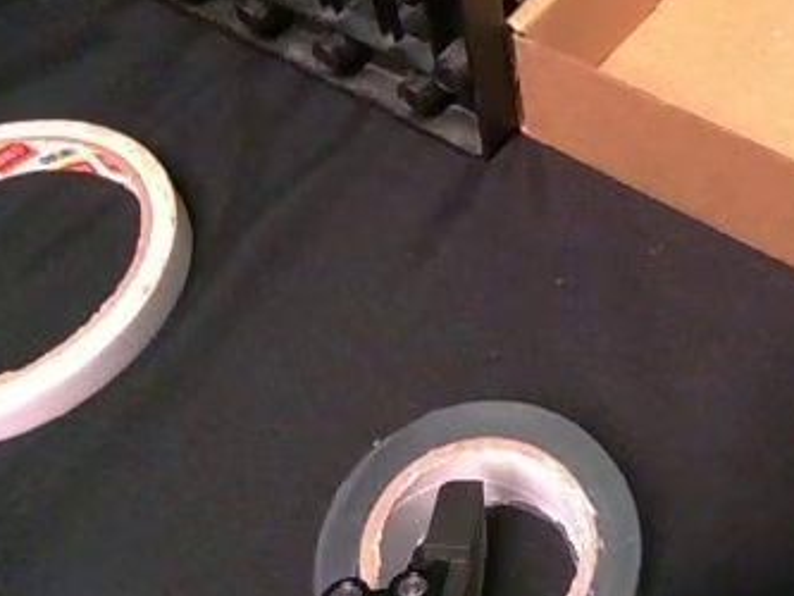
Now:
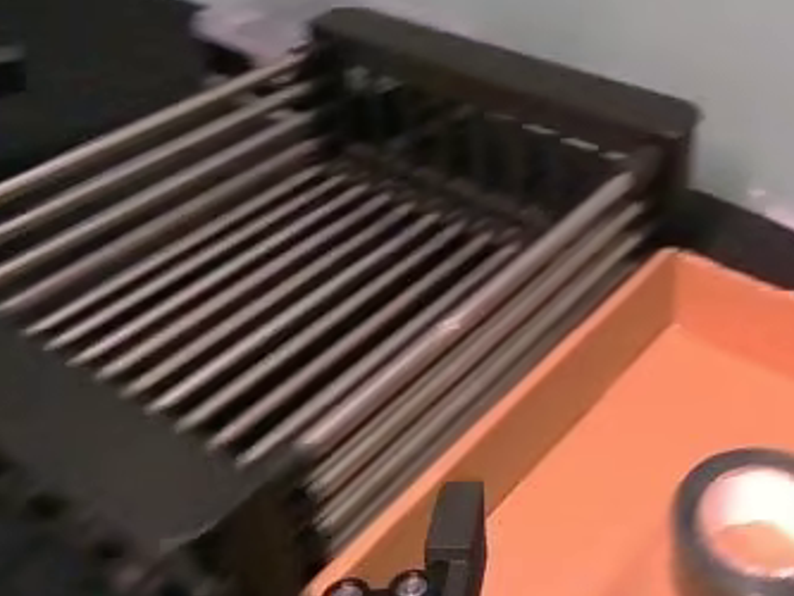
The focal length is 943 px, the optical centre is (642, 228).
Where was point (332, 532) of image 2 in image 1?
out of view
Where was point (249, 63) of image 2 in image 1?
out of view
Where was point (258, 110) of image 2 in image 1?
out of view
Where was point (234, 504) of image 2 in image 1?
out of view
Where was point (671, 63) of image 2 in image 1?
out of view
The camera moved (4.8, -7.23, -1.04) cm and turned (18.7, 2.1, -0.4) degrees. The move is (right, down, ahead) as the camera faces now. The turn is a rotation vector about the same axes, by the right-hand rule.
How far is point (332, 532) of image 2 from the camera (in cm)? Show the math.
Match in image 1: out of view, so can't triangulate
Depth by eye ≈ 26.4 cm
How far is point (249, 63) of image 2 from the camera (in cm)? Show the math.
Match in image 1: out of view, so can't triangulate
Depth by eye ≈ 55.4 cm
